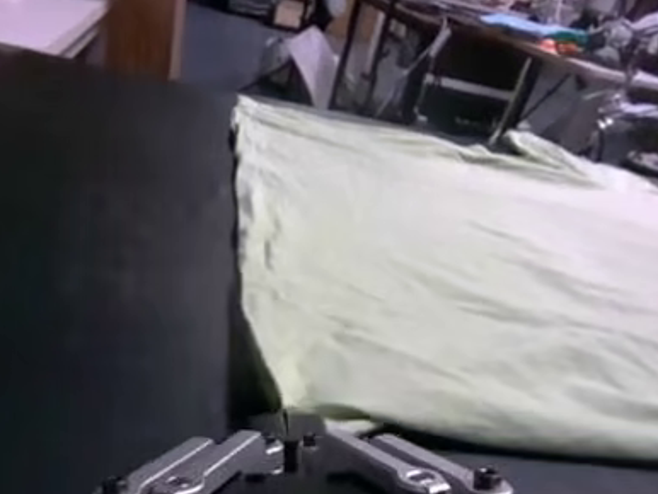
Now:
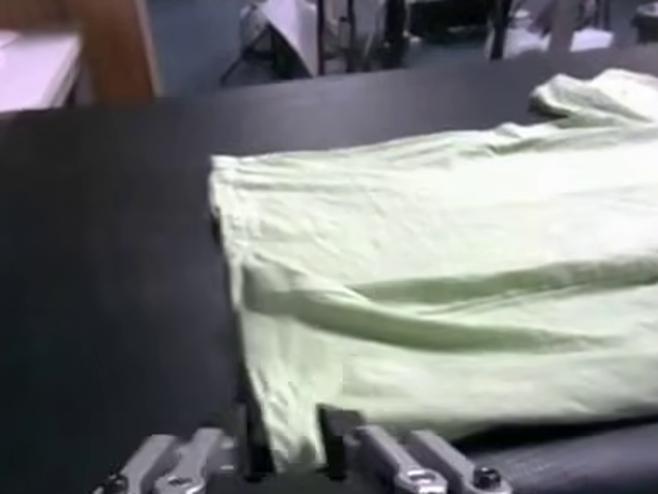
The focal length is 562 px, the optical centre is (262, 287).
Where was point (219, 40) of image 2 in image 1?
[238, 60]
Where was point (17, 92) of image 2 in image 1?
[27, 32]
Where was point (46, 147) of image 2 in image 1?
[44, 91]
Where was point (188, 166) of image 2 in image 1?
[198, 157]
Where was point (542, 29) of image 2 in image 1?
hidden
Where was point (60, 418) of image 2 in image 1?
out of view
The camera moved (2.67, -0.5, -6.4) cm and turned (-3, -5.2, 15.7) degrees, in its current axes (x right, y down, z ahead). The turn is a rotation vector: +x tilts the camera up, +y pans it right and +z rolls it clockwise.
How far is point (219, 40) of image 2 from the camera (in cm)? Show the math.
In image 1: (238, 60)
Lens distortion: small
Corrected for the turn = (238, 60) rotated by (3, 5.2, -15.7) degrees = (223, 35)
Disparity in y = 35 − 40 = -5 px, too small to triangulate
Depth by eye ≈ 429.7 cm
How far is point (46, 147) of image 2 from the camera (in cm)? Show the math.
In image 1: (44, 91)
Lens distortion: small
Corrected for the turn = (44, 91) rotated by (3, 5.2, -15.7) degrees = (50, 124)
Disparity in y = 124 − 147 = -23 px
Pixels from centre = 124 − 287 = -163 px
Depth = (focal length × move down − pixels from centre × move ahead) / disparity = (562 × (-0.5) − (-163) × (-6.4)) / (-23) = (-281 − 1043.2) / (-23) = -1324.2 / (-23) = 57.6 cm
